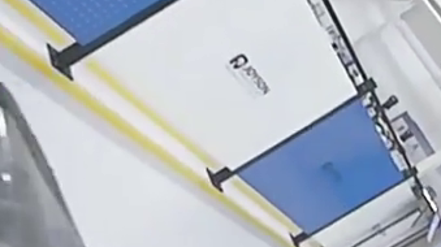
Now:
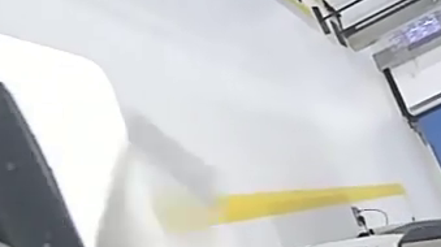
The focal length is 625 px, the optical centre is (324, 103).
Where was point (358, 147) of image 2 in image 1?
out of view
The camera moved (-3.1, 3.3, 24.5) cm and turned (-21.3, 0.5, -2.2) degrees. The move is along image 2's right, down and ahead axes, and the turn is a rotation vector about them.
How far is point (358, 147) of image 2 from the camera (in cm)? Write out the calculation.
Match in image 1: out of view, so can't triangulate
Depth by eye: about 438.5 cm
